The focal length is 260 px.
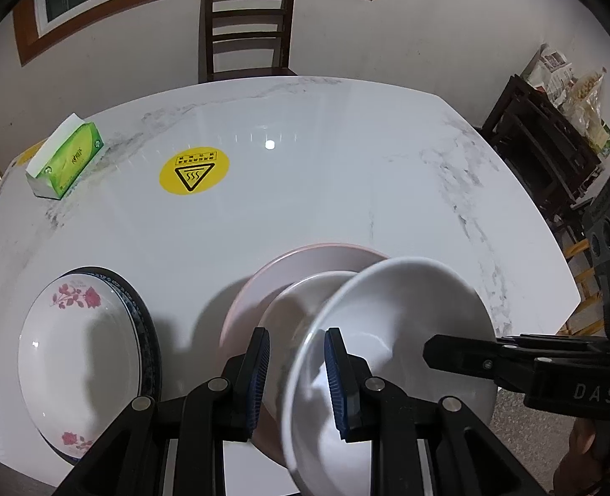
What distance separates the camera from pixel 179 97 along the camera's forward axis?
1.419ft

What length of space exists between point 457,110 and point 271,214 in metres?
1.943

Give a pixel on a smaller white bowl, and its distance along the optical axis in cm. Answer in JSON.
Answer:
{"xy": [300, 303], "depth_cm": 16.1}

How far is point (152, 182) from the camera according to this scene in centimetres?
29.7

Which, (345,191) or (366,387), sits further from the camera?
(345,191)

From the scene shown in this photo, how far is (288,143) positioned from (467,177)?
13.04 inches

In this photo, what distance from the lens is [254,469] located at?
152 mm

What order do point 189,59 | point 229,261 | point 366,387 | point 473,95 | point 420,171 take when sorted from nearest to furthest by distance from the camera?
1. point 366,387
2. point 229,261
3. point 420,171
4. point 189,59
5. point 473,95

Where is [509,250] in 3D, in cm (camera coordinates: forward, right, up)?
(32.8, 33.7, 0.5)

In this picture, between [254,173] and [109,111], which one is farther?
[109,111]

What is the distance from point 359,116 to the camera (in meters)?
0.445

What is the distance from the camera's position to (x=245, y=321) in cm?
14.5

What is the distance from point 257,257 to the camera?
0.258m

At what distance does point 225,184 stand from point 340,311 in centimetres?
23.7

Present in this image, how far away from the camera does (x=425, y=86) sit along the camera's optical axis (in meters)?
1.245

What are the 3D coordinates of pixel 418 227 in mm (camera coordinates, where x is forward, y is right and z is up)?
(313, 147, 28)

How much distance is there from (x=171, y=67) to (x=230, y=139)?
0.845 meters

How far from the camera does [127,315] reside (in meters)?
0.164

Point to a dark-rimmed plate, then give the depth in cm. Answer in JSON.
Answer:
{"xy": [145, 328], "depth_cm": 17.0}

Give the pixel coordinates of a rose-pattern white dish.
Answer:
[77,354]
